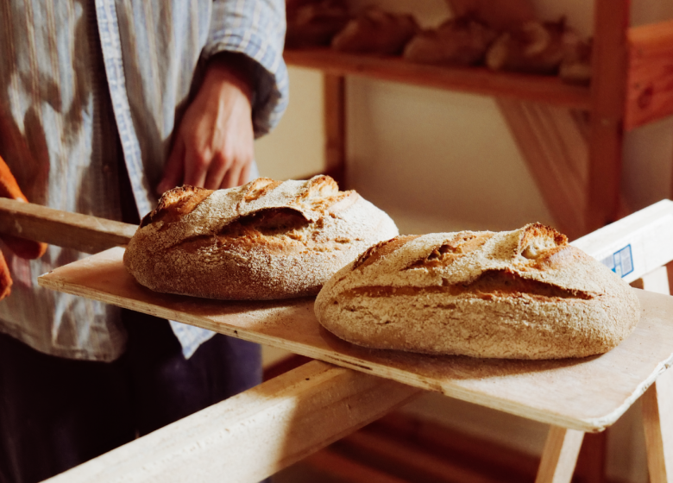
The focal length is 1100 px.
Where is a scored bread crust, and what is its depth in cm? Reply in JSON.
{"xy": [481, 296], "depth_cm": 99.1}
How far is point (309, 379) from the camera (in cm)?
99.1
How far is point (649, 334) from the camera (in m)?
1.019
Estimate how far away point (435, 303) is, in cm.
100.0
